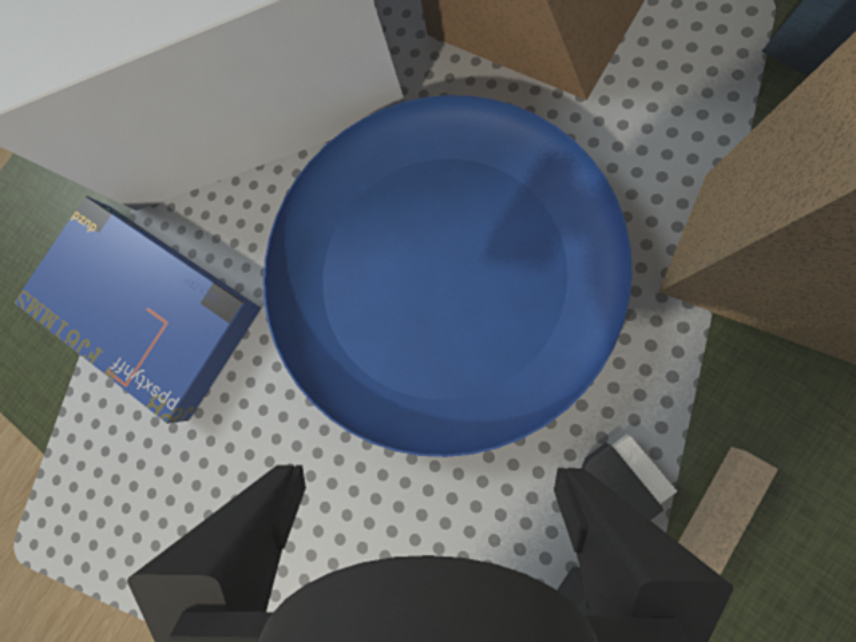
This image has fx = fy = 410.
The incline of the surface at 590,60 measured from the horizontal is 58°.
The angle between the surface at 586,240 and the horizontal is 21°.
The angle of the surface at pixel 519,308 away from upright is 90°.
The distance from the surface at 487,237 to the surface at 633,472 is 6.0 inches.
